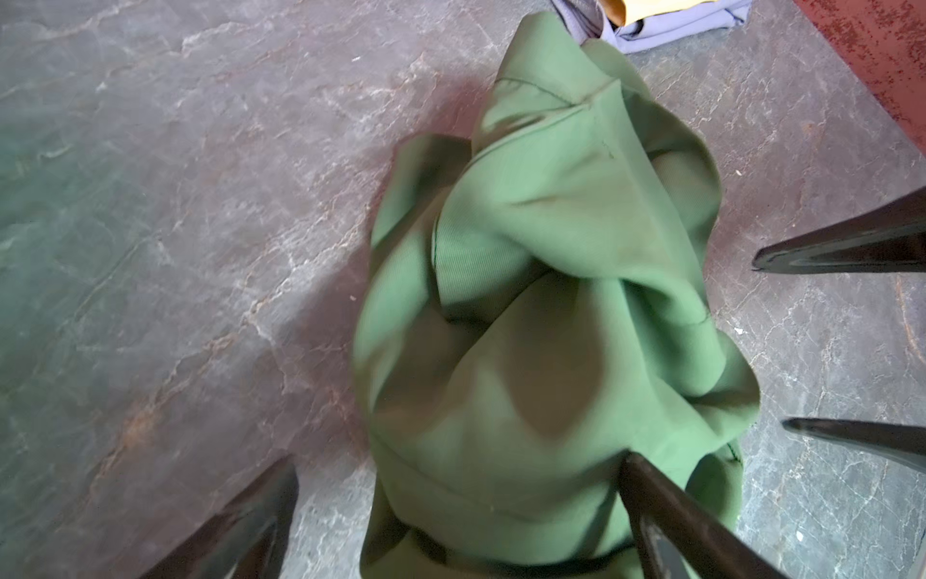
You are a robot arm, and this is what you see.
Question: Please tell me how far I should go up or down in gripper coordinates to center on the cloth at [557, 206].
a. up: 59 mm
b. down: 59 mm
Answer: a

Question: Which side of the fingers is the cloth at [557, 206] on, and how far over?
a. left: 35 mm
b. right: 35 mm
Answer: b

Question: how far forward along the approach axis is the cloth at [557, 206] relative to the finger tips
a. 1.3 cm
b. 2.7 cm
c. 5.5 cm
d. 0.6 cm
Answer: c

